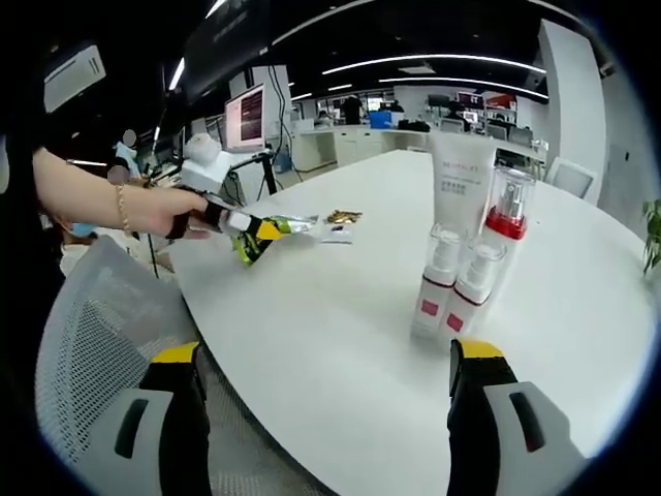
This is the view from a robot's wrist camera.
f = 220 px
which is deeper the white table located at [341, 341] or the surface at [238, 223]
surface at [238, 223]
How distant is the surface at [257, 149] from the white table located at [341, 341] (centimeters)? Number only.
66.2
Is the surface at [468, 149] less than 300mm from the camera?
Yes
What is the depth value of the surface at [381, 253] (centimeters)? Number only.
33.5
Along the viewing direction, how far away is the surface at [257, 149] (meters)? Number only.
0.653
